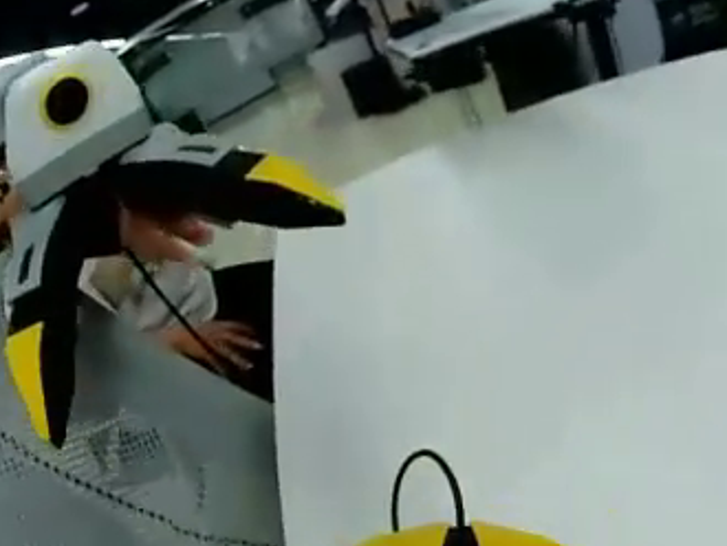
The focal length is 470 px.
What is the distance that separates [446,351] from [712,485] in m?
0.15

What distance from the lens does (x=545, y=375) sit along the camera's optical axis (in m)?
0.21

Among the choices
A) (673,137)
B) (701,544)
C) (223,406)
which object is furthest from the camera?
(673,137)

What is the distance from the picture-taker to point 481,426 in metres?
0.20

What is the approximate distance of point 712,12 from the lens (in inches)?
53.75

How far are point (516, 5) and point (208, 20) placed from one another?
5.22 metres

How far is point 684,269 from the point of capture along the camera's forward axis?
0.705 ft

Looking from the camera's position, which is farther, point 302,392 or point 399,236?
point 399,236

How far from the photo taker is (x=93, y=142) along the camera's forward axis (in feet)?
0.64

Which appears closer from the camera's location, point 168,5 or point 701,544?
point 701,544

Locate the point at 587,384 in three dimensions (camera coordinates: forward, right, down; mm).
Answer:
(192, 102, 52)

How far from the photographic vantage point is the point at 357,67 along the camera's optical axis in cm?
348.5

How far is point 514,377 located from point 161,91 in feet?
19.27

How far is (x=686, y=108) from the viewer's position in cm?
36.1

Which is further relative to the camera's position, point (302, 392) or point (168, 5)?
point (168, 5)

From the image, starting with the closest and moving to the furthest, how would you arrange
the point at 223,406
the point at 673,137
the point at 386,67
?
the point at 223,406 → the point at 673,137 → the point at 386,67

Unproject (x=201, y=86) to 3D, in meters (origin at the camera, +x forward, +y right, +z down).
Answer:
(5.013, -2.005, -2.174)

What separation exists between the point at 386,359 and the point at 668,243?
18.5cm

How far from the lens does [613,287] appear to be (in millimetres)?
230

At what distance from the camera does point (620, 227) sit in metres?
0.27

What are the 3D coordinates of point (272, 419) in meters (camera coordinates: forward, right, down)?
(0.287, -0.061, 0.093)

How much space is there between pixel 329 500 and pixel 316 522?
1.3 centimetres

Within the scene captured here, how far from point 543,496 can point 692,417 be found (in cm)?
7.3
